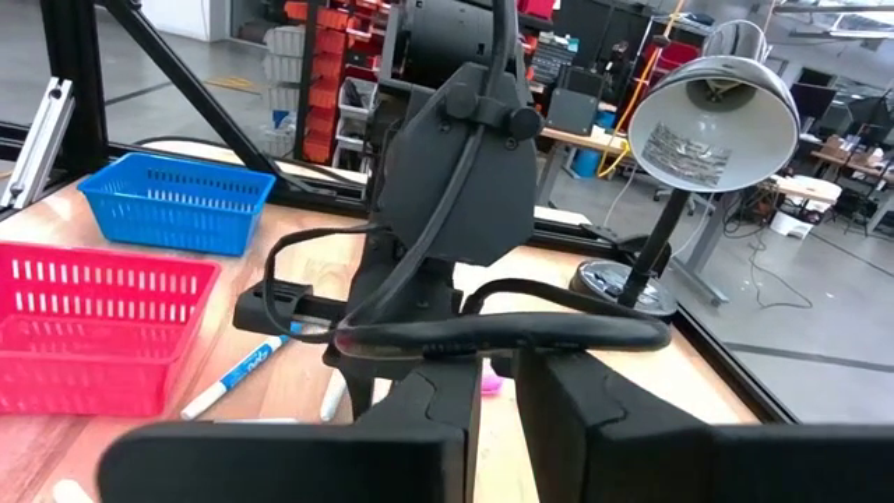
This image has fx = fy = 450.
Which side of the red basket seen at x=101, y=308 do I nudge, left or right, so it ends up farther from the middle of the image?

Right

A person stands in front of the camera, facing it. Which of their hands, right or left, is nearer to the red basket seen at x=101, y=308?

Right

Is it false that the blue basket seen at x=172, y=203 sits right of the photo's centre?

Yes

